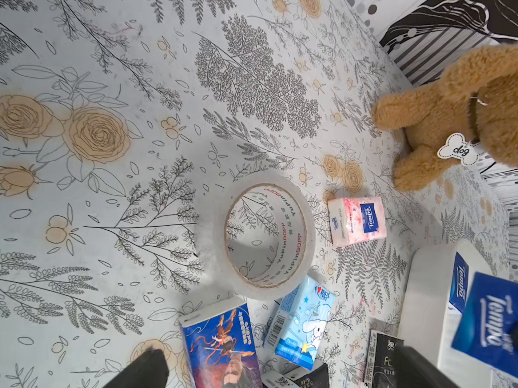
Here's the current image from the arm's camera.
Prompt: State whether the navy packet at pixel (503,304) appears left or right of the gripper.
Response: Right, as far as I can tell.

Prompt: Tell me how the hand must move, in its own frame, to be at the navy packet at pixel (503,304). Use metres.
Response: The hand-frame displacement from the fingertips to the navy packet at pixel (503,304) is 0.204 metres to the right, 0.074 metres down and 0.100 metres forward.

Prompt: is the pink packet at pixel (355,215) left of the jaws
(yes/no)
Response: no

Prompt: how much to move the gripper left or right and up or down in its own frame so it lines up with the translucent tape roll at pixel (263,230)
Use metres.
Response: It's 0.010 metres to the left and 0.035 metres down.

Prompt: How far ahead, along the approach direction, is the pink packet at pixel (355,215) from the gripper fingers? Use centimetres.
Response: Looks like 19.3 centimetres.

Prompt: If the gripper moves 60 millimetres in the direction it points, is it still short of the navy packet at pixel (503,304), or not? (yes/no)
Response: yes

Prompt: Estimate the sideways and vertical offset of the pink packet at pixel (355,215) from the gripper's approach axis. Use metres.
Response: In the gripper frame, pointing the fingers straight at the pink packet at pixel (355,215) calls for a shift of 0.095 metres to the right and 0.037 metres down.

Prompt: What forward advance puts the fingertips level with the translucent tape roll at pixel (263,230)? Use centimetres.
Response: 15.6 centimetres along the approach axis.

